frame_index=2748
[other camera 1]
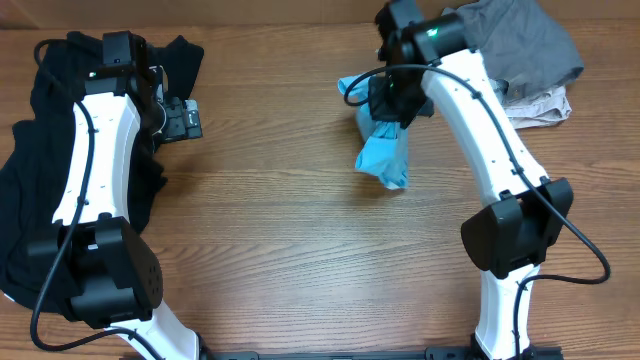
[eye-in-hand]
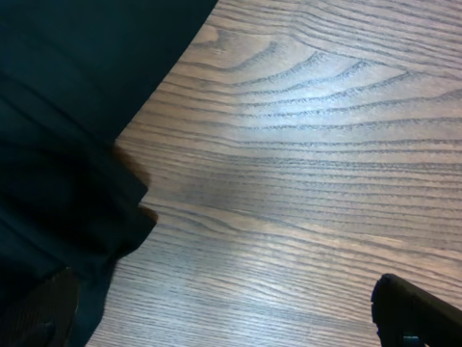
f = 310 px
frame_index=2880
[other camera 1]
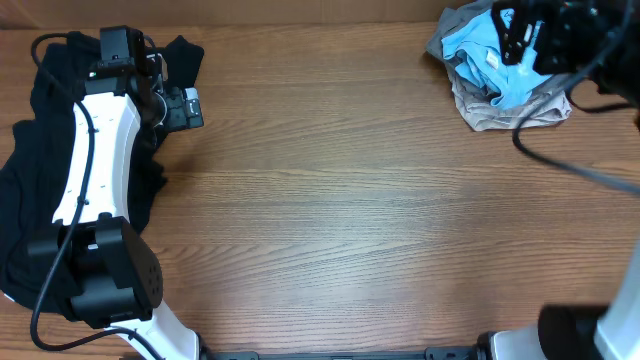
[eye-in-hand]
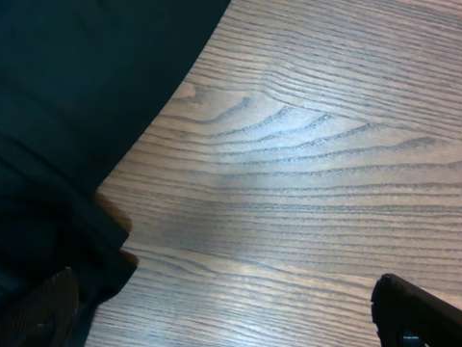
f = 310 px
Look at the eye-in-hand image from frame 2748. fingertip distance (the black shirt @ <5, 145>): 17.3cm
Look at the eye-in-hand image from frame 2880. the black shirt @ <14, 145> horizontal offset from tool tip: 14.0cm to the left
